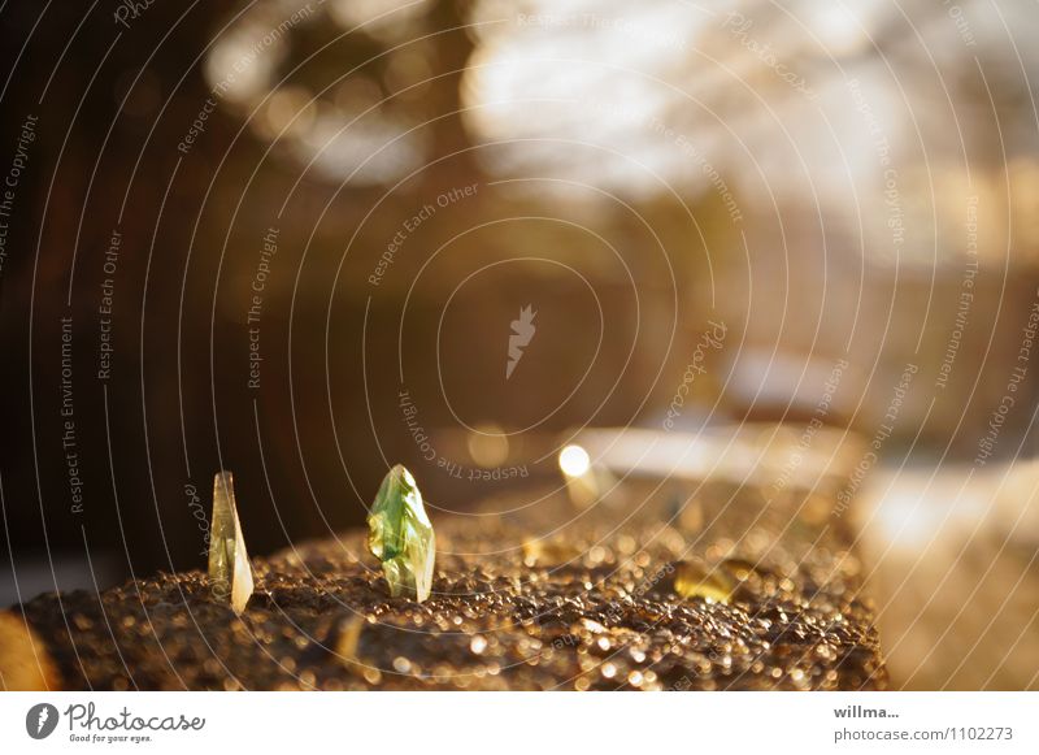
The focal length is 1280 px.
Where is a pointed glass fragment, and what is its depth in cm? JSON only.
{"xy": [229, 547], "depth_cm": 38.9}
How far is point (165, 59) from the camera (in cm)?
54.6
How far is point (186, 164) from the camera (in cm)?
57.7
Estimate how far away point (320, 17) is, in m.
0.56
